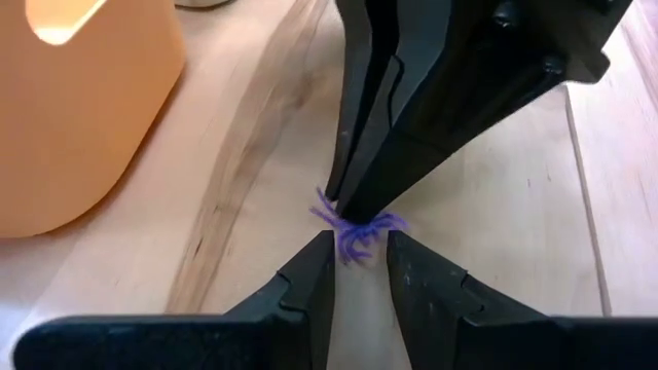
Of the two, the spot at (426,120) and the purple spider at (353,228), which is closest to the camera? The spot at (426,120)
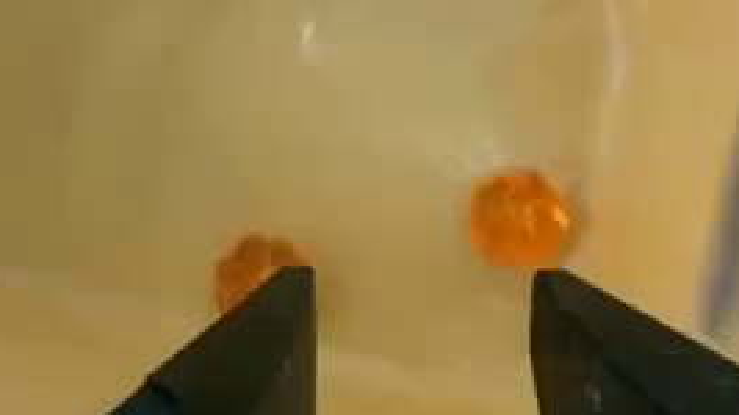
Of the two, the spot at (267,167) and the spot at (682,363), which is closest to the camera? The spot at (682,363)
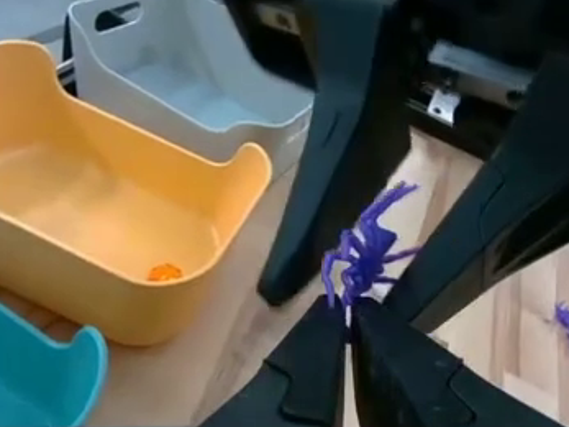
Of the two, the spot at (420,220) and the purple spider at (364,252), which is closest to the camera? The purple spider at (364,252)
